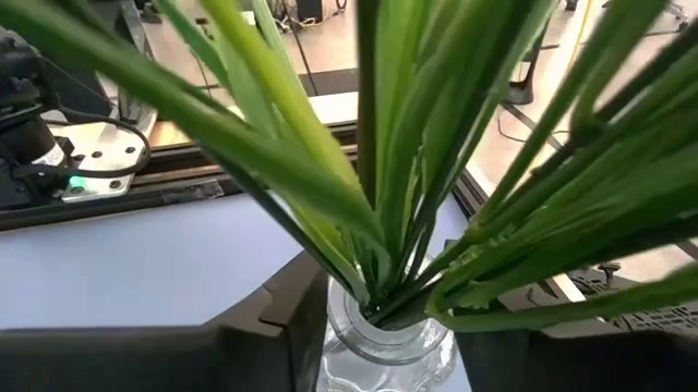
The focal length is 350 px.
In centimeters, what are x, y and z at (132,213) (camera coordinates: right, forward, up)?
(-18.6, 29.4, -1.3)

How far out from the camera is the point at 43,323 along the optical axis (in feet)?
0.727

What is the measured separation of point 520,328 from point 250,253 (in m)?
0.223

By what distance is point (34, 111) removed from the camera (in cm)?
27.6

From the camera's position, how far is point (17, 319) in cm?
22.4

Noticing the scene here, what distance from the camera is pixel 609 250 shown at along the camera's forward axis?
5.4 cm

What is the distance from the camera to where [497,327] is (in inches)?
2.70

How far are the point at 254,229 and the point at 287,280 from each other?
21.1 centimetres

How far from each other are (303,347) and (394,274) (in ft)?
0.085

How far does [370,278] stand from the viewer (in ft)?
0.269

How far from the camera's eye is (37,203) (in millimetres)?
291

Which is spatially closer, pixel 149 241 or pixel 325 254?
pixel 325 254

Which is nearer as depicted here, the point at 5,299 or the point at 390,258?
the point at 390,258

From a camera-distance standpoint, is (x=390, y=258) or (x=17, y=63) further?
(x=17, y=63)

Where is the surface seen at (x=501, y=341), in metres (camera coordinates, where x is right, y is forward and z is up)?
(0.031, 0.073, -0.030)

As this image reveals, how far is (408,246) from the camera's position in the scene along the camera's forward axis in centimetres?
7.7

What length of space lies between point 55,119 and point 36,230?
0.334 feet

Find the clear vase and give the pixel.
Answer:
[388, 348]
